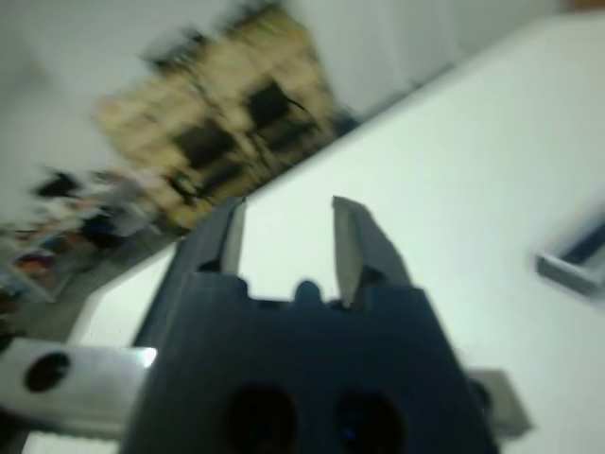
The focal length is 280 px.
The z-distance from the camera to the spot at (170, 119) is 258.3 cm.
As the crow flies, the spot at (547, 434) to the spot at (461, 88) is 66.9 cm.
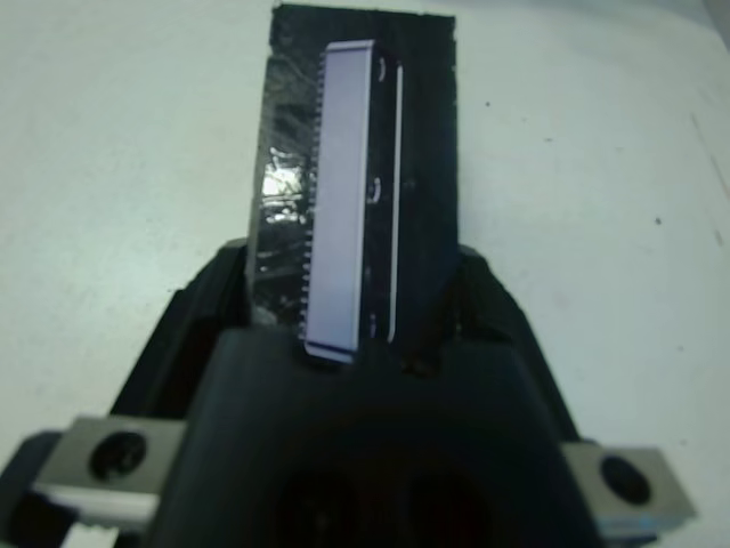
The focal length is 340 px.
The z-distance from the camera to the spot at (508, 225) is 14.5 cm.
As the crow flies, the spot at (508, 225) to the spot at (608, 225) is 4.7 cm.
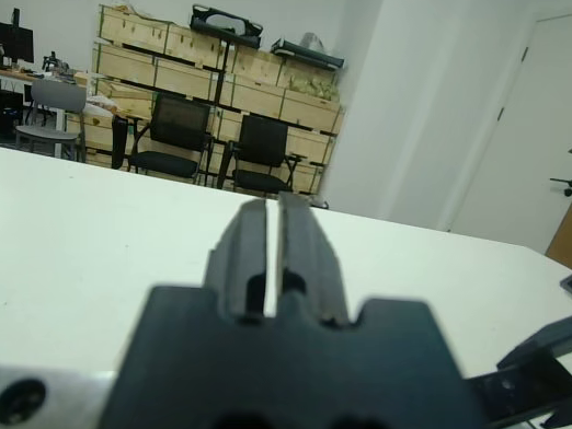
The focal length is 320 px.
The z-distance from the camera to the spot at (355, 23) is 287.9 cm.
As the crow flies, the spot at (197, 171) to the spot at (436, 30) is 214.7 cm.
